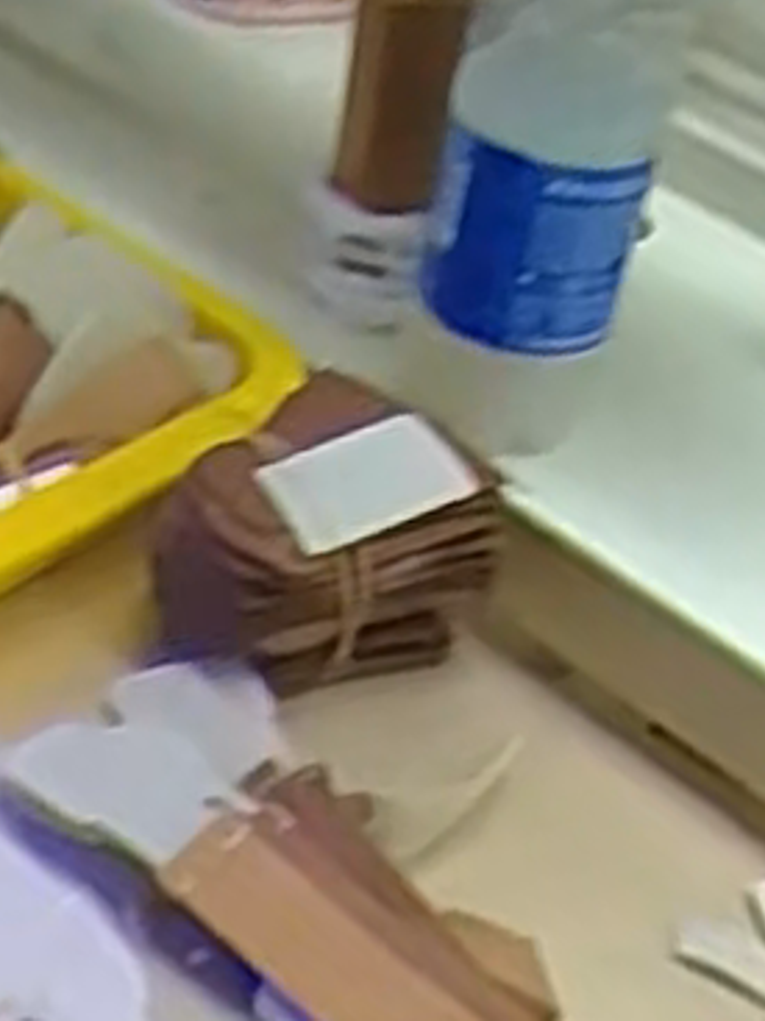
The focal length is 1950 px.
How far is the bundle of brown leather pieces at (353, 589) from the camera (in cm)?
56.8
